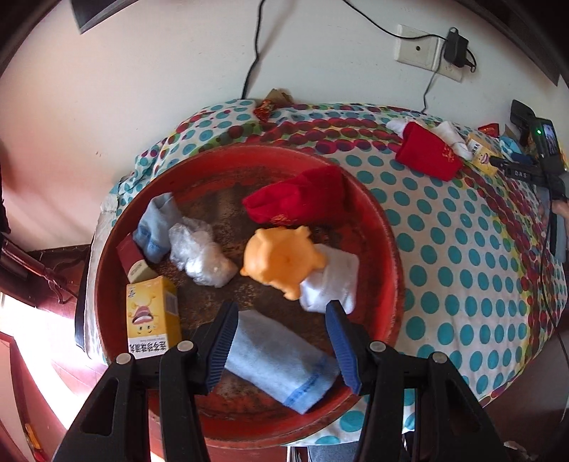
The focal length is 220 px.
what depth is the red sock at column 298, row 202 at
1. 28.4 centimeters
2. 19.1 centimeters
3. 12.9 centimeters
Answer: 2
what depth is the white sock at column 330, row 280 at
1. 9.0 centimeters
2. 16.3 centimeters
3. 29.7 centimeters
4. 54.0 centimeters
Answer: 2
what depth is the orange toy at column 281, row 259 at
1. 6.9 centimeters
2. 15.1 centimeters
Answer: 2
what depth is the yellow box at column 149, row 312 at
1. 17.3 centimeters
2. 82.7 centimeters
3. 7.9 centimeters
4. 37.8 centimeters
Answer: 1
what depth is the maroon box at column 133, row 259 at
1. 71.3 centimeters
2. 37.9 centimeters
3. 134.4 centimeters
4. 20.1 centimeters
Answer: 4
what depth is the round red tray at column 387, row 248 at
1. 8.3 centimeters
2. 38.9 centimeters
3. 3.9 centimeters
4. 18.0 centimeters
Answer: 4
